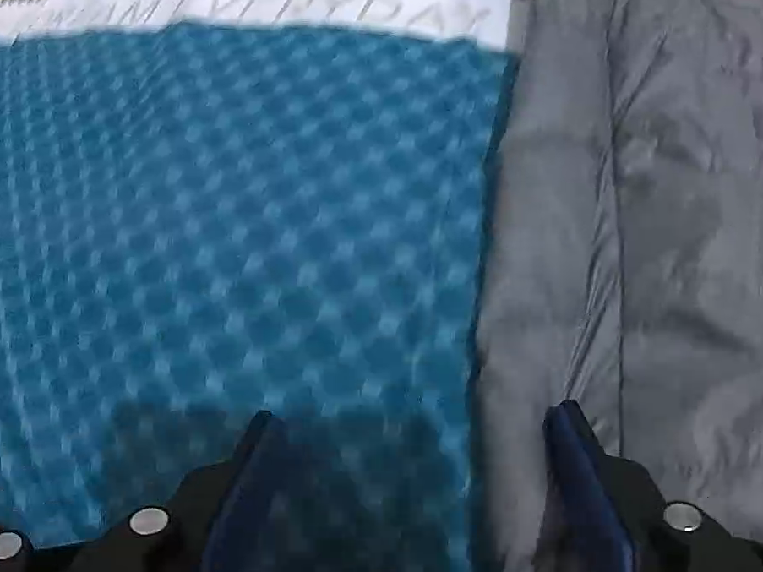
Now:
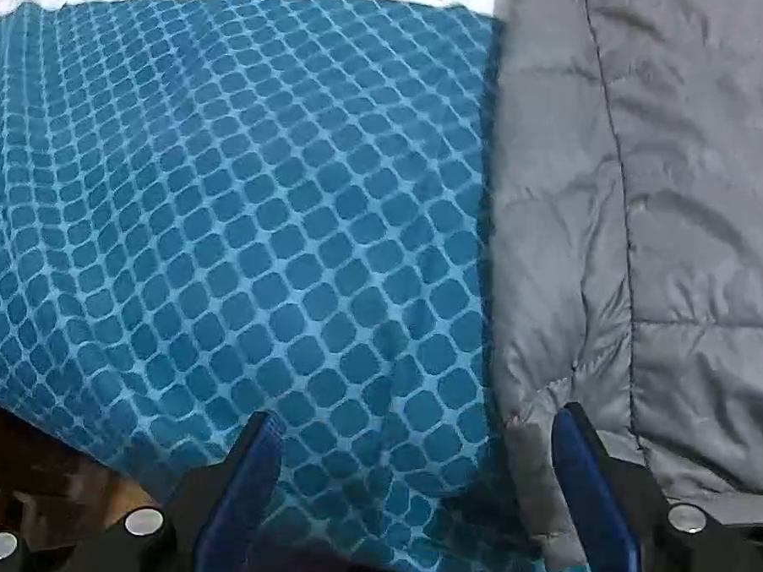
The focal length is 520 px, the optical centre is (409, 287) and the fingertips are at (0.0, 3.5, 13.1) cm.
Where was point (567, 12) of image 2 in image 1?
[591, 31]
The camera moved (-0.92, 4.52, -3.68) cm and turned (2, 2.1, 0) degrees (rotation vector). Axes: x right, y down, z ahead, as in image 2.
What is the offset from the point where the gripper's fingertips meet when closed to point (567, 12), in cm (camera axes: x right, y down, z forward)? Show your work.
Match in image 1: (591, 31)
Lens distortion: too large to triangulate
Depth ≈ 19.0 cm
Right of the camera ≈ 6.7 cm
Down from the camera ≈ -11.6 cm
From the fingertips = (right, down, depth) − fingertips = (6.7, -11.6, 19.0) − (0.0, 3.5, 13.1) = (6.7, -15.1, 5.9) cm
Is that point where the fingertips would close? no
